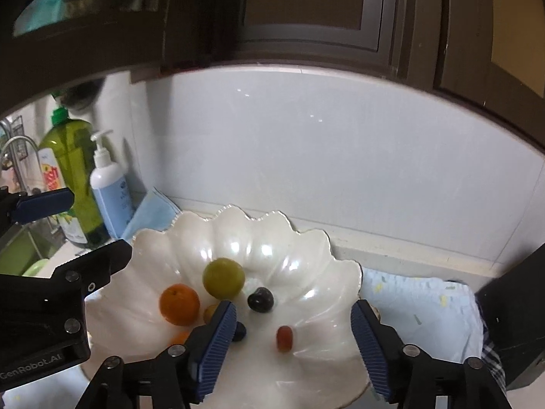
[request] Would you say the dark berry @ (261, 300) is wider than 0.07 m?
[reply] No
[request] Using the dark berry as the anchor, which vertical direction in the image is the white bowl @ (271, 402)? Answer up or down.
[reply] Down
[request] If the robot picked up the white bowl @ (271, 402) and set it down at the dark berry, would the object move farther from the camera or closer to the camera?
[reply] Farther
